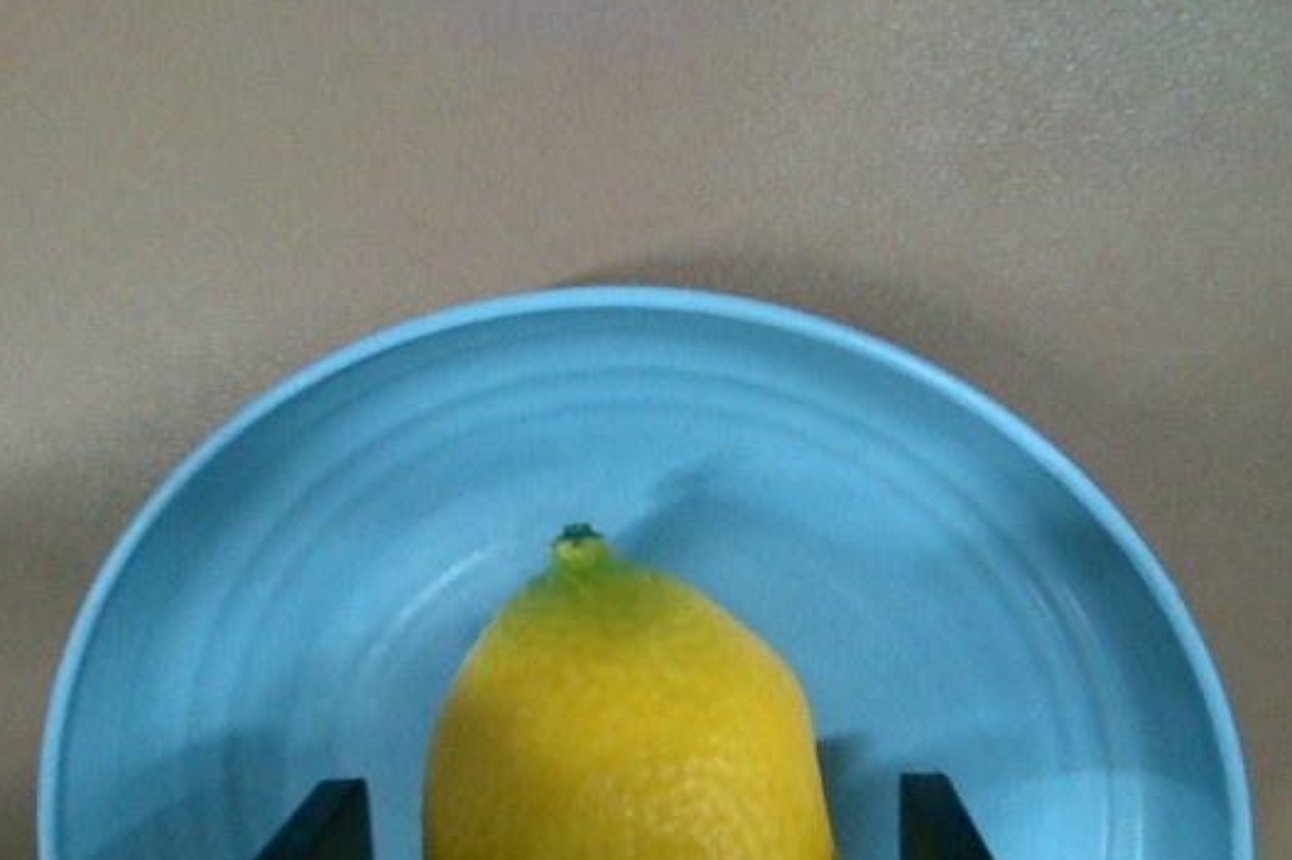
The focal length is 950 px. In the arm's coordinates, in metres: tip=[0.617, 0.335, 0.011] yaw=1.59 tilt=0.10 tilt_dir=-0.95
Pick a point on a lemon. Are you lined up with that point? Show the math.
Lemon: pixel (638, 799)
Spot straight below the gripper: (637, 792)
Offset right in the image ~ 0.006 m
Offset up in the image ~ 0.024 m
Image right, in the arm's axes = (cos(yaw), sin(yaw)) = (cos(1.59), sin(1.59)) = (-0.019, 1.000)
Image up, in the arm's axes = (-sin(yaw), cos(yaw)) = (-1.000, -0.019)
Move = offset right * image right + offset up * image up = 0.006 * (-0.019, 1.000) + 0.024 * (-1.000, -0.019) = (-0.024, 0.006) m
Goal = tip + move = (0.617, 0.335) + (-0.024, 0.006) = (0.593, 0.341) m
Distance to move = sqrt((-0.024)**2 + 0.006**2) = 0.025 m
Lined up (within 0.02 m)? 0.025 >= 0.02, so no
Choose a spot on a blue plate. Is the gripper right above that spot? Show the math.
Blue plate: pixel (940, 518)
Spot straight below the gripper: (637, 792)
Offset right in the image ~ 0.050 m
Offset up in the image ~ 0.049 m
Image right, in the arm's axes = (cos(yaw), sin(yaw)) = (cos(1.59), sin(1.59)) = (-0.019, 1.000)
Image up, in the arm's axes = (-sin(yaw), cos(yaw)) = (-1.000, -0.019)
Move = offset right * image right + offset up * image up = 0.050 * (-0.019, 1.000) + 0.049 * (-1.000, -0.019) = (-0.050, 0.049) m
Goal = tip + move = (0.617, 0.335) + (-0.050, 0.049) = (0.567, 0.384) m
Distance to move = sqrt((-0.050)**2 + 0.049**2) = 0.070 m
Lined up (within 0.02 m)? 0.070 >= 0.02, so no
